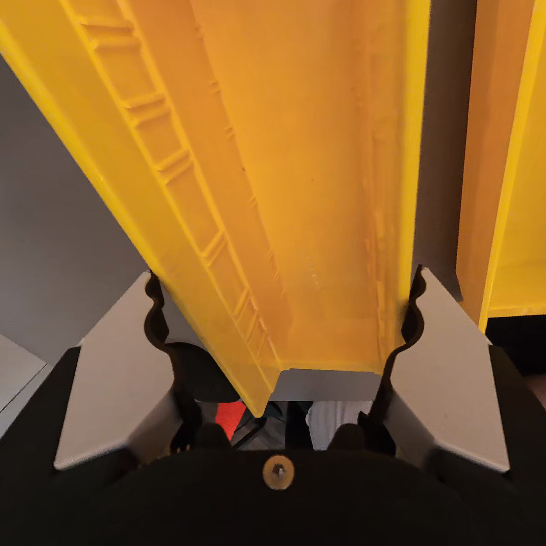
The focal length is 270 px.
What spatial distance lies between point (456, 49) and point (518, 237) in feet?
0.507

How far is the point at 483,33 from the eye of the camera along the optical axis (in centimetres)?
14.1

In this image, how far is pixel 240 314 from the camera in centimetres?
18.5

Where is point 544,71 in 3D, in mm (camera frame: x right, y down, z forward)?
(165, -122, 160)

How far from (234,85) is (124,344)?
0.160 metres

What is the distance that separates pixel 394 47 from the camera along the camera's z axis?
0.263 ft

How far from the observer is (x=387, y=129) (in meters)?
0.098

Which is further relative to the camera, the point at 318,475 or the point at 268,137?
the point at 268,137

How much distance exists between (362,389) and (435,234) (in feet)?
0.984

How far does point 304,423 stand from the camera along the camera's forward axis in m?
0.897

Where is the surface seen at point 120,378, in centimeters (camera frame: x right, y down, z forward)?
(-4.1, 2.9, 7.4)

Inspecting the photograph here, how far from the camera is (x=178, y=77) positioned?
5.50 inches

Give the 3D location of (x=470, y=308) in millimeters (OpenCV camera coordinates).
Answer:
(146, 27, 189)

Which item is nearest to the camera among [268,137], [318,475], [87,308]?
[318,475]

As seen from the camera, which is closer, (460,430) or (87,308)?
(460,430)

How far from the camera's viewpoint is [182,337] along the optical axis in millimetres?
445

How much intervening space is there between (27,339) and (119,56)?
26.80 inches

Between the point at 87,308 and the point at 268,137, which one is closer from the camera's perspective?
the point at 268,137

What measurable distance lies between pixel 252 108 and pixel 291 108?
2.5cm

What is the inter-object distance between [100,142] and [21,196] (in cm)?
31.7

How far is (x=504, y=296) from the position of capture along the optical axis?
220 mm

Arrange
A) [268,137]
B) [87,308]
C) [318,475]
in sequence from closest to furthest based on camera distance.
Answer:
[318,475] < [268,137] < [87,308]

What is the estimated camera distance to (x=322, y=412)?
24.35 inches
